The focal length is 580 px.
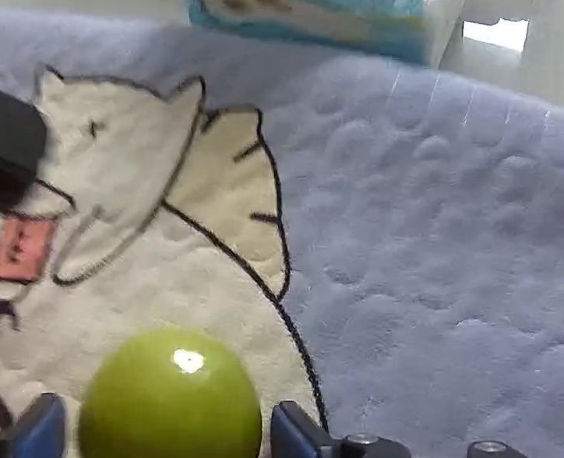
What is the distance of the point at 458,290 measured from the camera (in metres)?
0.18

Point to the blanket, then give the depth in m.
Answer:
[480,265], 0.184 m

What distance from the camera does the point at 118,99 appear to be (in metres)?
0.24

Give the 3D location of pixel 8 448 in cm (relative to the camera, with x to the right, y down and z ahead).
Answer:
(-4.6, 3.8, 8.7)

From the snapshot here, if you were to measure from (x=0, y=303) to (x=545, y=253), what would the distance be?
7.65 inches

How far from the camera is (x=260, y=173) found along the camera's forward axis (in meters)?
0.21

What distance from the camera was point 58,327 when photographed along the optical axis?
188 mm

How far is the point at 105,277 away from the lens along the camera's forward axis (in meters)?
0.20

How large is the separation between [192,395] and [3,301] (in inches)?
4.44

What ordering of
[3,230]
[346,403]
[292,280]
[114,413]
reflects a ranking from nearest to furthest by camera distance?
[114,413]
[346,403]
[292,280]
[3,230]

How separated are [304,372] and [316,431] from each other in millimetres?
62

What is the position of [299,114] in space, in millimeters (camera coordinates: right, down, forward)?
(8, -44, 223)

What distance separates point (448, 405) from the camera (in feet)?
0.53

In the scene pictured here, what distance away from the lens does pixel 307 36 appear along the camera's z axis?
0.882 feet

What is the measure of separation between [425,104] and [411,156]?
25 millimetres

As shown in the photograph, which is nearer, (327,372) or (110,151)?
(327,372)

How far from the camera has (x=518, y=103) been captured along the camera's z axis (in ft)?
0.70

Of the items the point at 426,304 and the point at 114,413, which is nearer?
the point at 114,413
